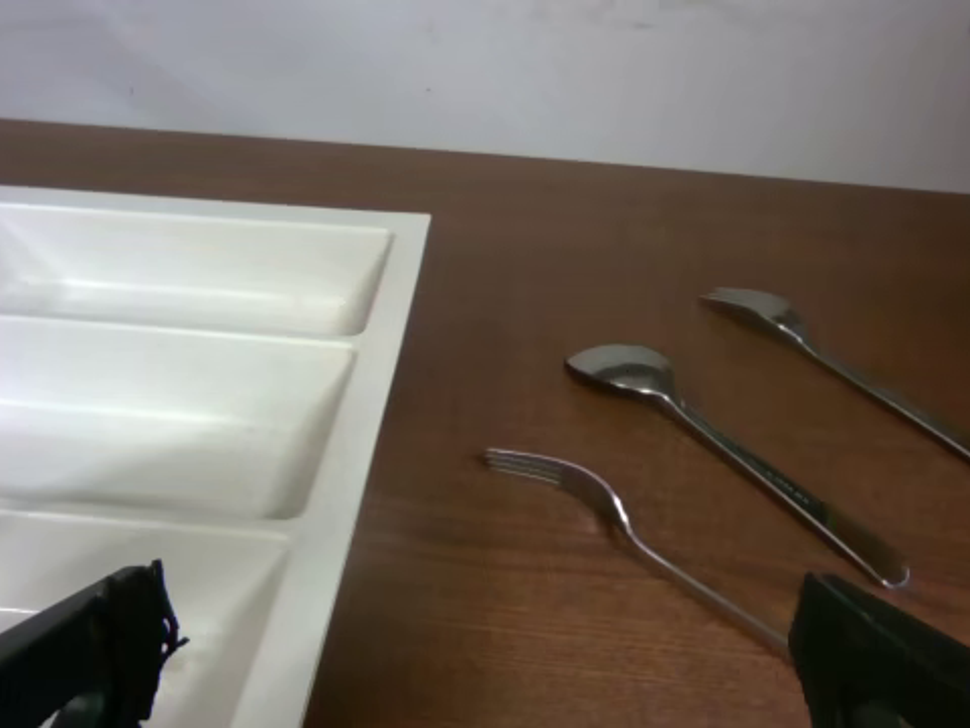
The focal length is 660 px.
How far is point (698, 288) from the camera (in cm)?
43.7
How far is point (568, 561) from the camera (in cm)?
27.3
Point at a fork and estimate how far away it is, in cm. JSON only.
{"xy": [766, 310], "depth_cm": 39.9}
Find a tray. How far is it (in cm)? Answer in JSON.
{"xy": [114, 352], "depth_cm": 30.8}
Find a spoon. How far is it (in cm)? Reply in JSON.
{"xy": [623, 367], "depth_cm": 35.8}
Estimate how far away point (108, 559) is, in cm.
22.7
